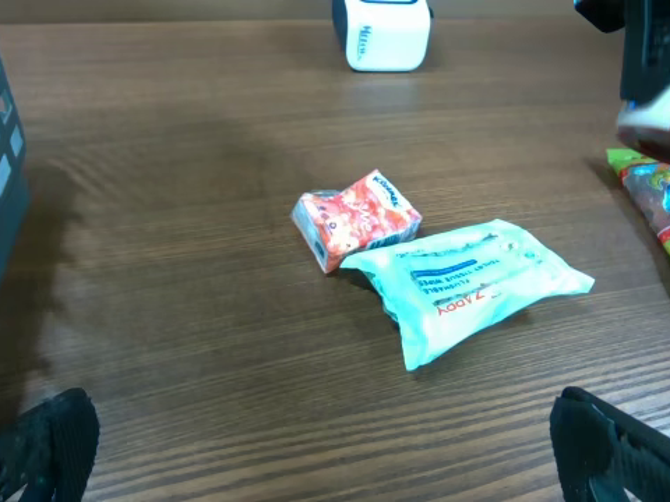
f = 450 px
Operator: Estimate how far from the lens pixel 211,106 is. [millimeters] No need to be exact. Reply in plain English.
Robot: Its depth is about 414 mm.
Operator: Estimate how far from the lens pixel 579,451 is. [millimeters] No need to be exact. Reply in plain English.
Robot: Its depth is about 85 mm.
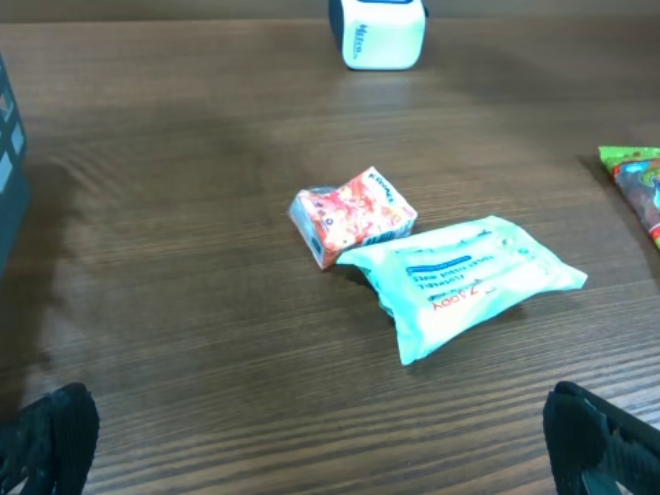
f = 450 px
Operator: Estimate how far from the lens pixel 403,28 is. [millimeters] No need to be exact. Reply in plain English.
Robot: Its depth is about 461 mm.
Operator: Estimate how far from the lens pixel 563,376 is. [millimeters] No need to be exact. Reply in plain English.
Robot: Its depth is about 257 mm.
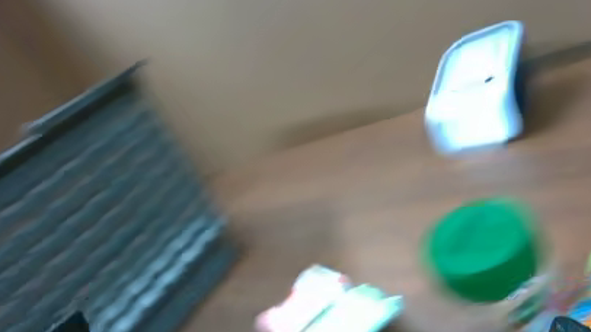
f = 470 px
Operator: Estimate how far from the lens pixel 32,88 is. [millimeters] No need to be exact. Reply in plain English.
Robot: Its depth is about 913 mm.
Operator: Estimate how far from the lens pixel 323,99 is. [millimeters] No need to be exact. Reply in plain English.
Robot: Its depth is about 802 mm.
